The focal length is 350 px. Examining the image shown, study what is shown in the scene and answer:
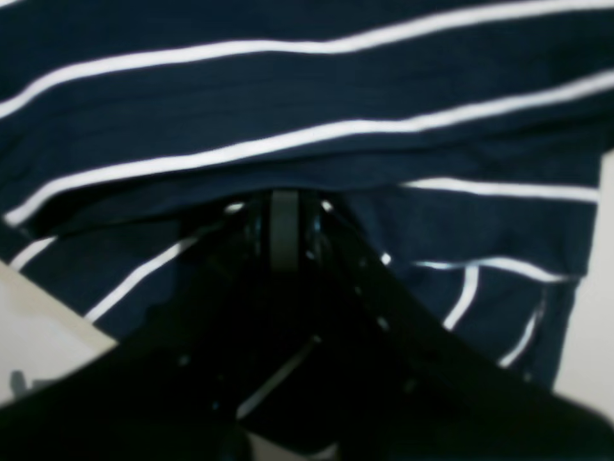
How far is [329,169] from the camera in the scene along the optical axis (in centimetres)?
10.5

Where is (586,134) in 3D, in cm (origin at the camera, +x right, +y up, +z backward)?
(9.6, 3.3, -11.7)

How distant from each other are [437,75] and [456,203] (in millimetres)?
42

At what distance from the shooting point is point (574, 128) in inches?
4.56

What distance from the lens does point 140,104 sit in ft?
0.33

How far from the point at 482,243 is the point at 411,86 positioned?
0.06 m

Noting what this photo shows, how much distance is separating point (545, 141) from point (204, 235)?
0.383 feet

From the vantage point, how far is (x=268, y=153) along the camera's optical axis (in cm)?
10.4

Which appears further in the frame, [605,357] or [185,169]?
[605,357]

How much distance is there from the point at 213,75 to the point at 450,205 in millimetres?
84

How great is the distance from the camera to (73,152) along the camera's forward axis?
0.326ft

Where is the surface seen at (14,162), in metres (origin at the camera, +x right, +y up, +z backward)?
(-0.082, 0.019, -0.100)

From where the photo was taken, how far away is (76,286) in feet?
0.35

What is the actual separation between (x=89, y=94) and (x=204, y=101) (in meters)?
0.03

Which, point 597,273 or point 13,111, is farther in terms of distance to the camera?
point 597,273

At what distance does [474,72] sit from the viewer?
4.41 inches

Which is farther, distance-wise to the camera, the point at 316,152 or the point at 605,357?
the point at 605,357

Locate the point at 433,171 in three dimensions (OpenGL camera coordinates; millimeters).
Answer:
(42, 19, -114)

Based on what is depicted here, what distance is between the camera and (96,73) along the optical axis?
0.10 metres

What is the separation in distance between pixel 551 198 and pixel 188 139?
122 millimetres

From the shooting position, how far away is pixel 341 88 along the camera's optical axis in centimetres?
10.8
